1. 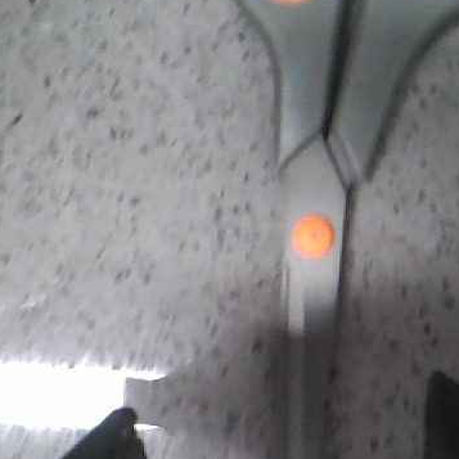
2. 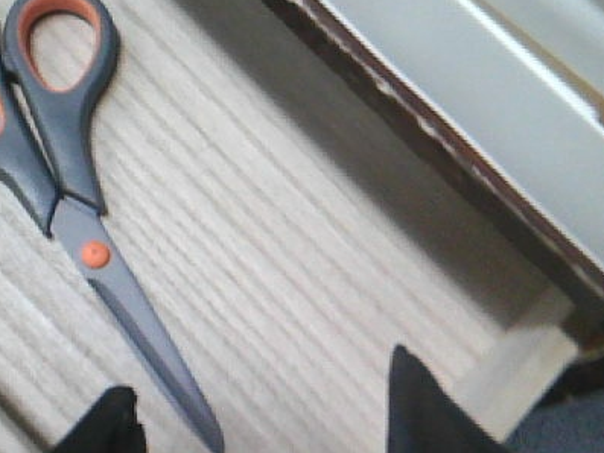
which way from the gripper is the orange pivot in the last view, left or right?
left
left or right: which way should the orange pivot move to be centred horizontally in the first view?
left
